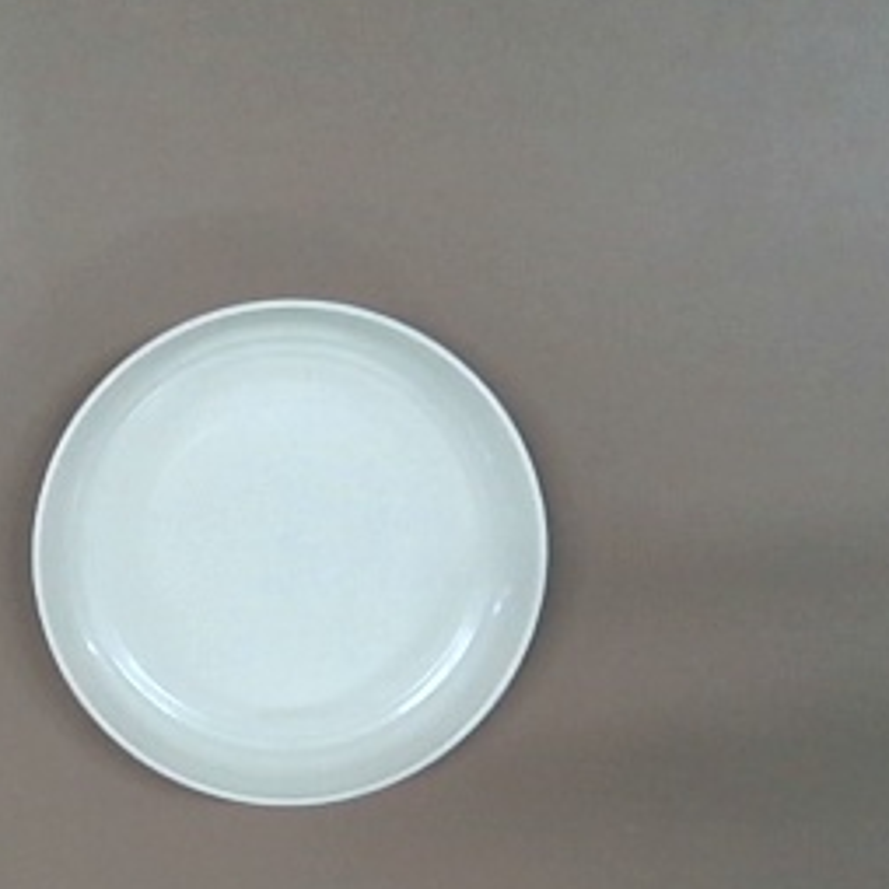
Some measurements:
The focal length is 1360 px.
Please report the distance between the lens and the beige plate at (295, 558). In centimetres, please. Roughly 53.9 centimetres from the viewpoint.
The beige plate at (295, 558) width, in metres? Best guess: 0.199 metres.
